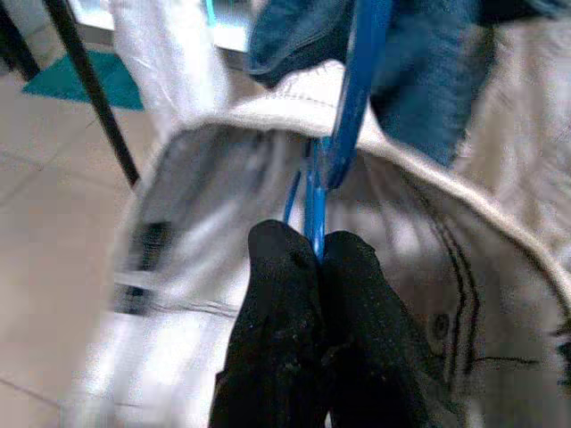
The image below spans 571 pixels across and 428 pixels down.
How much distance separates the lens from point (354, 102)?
65 mm

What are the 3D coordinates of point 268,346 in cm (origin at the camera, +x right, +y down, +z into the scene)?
(-0.3, 2.2, 5.8)

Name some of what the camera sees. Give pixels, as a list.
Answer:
- blue hanger (343, 116)

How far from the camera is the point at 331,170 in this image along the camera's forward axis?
0.272ft

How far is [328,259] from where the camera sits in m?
0.08

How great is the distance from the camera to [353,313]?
64 mm

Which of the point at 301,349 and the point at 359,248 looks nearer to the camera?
the point at 301,349

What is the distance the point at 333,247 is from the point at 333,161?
0.065ft

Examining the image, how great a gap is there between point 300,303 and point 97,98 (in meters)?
0.53

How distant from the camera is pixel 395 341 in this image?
59 millimetres

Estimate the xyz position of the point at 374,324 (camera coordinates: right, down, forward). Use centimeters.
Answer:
(1.5, 2.0, 6.2)

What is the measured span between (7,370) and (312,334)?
96.3 centimetres

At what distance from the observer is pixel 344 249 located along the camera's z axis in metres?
0.08

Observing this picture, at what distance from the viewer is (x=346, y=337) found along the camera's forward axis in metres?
0.06

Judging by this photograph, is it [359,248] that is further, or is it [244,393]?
[359,248]

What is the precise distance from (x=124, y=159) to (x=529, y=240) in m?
0.58

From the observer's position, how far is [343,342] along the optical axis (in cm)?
6.2
